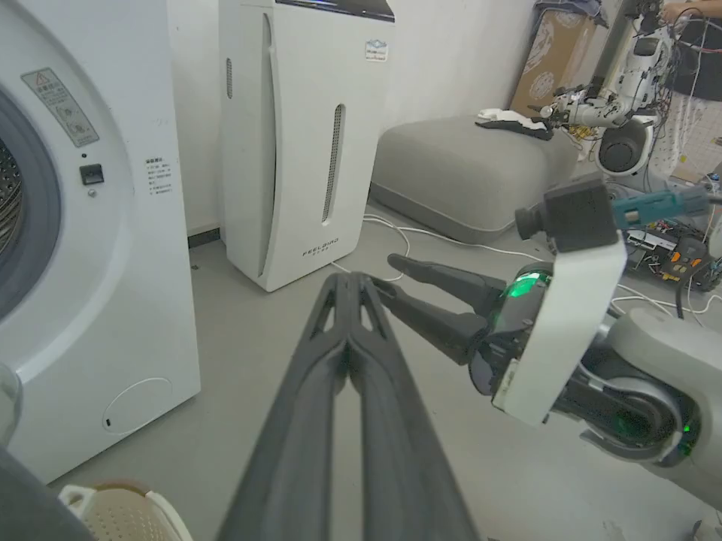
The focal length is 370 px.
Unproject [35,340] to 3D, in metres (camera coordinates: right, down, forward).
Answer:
(-0.403, 0.088, 0.435)

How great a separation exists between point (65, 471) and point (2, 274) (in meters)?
0.368

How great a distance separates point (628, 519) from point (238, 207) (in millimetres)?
1050

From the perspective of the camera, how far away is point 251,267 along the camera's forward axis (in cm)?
99.5

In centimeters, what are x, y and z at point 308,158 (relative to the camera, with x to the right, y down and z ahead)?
(-12.2, -25.8, 83.2)

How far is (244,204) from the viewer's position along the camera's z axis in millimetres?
909

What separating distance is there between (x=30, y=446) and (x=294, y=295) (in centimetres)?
62.6

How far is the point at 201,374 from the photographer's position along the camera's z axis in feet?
2.494

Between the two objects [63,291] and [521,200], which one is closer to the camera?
[63,291]

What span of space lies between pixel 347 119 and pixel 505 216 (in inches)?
28.76

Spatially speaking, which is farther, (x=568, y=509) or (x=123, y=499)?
(x=568, y=509)

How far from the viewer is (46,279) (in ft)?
1.369

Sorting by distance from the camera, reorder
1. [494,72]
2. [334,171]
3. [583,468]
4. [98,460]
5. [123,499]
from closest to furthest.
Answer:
1. [123,499]
2. [98,460]
3. [583,468]
4. [334,171]
5. [494,72]

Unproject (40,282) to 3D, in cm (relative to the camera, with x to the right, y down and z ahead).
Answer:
(-37.9, 1.5, 41.4)

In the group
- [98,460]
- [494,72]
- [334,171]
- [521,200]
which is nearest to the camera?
[98,460]

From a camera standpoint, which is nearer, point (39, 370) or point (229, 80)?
point (39, 370)

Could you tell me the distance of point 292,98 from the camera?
0.720 m

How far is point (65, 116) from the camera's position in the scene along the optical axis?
0.355m

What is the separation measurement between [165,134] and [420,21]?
132.2 centimetres

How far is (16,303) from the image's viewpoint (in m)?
0.405

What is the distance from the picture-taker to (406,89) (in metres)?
1.516

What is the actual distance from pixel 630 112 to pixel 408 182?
819 millimetres

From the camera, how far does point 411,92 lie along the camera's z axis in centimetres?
154.8
